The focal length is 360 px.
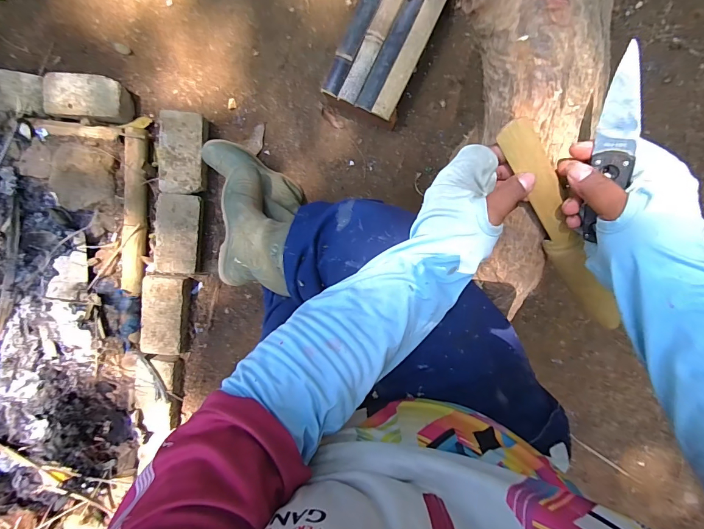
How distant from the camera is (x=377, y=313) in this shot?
0.32m

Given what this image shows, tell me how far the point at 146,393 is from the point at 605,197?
1194 millimetres

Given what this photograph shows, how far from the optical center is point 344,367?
0.991 ft

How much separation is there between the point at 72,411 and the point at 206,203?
746 mm

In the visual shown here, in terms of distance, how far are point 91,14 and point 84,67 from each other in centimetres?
15.5

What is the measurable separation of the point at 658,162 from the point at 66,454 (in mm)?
1492

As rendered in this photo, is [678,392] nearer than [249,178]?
Yes

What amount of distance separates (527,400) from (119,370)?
1.10m

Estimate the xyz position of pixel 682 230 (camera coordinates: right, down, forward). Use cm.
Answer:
(24.4, -2.5, 26.3)

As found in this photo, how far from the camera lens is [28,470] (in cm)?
117.8

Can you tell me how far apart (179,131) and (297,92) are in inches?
13.07

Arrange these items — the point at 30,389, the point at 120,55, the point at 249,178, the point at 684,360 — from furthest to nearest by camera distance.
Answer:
the point at 30,389 > the point at 120,55 > the point at 249,178 > the point at 684,360

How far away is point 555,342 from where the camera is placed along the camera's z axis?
3.058 ft

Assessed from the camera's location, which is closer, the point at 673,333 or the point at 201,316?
the point at 673,333

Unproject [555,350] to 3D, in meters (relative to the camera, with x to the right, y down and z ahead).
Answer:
(0.531, 0.225, 0.932)

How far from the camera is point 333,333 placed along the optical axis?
309mm

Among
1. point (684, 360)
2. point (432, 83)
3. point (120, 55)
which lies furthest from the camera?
point (120, 55)

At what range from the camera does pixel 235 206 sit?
0.79 meters

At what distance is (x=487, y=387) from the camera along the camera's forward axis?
14.54 inches

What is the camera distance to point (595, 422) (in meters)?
0.93

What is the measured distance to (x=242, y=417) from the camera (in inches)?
10.51

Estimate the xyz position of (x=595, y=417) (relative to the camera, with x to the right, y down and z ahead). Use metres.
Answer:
(0.639, 0.399, 0.933)

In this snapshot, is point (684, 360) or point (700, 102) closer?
point (684, 360)
